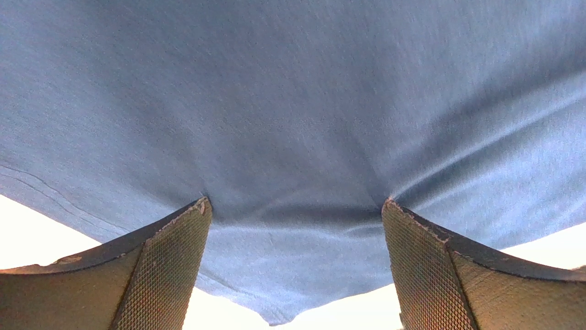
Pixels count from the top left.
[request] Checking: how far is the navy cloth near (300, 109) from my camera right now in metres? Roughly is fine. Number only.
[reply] 0.11
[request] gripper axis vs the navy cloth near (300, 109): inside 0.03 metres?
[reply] Nope
